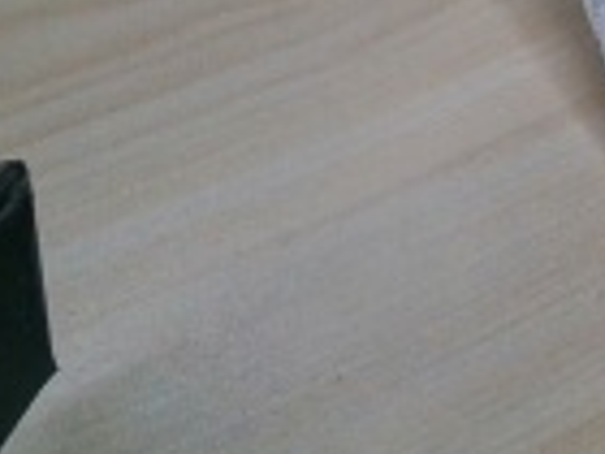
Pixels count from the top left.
<question>Compared with the point at (507, 425), is the point at (308, 15) closer to the camera? (Y/N)</question>
<answer>N</answer>
<question>How much is the distance from the point at (49, 287) to the point at (308, 15)?</question>
<answer>Around 65 mm</answer>
<question>Along the viewing direction, how far away is the point at (538, 443)?</question>
<answer>Around 142 mm</answer>
<question>Give me the range from the camera to the point at (287, 101).</question>
<answer>Around 158 mm</answer>
<question>what depth is the point at (49, 287) at</question>
<answer>Around 141 mm</answer>
<question>Camera distance of the point at (477, 283)?</question>
<answer>Around 151 mm</answer>
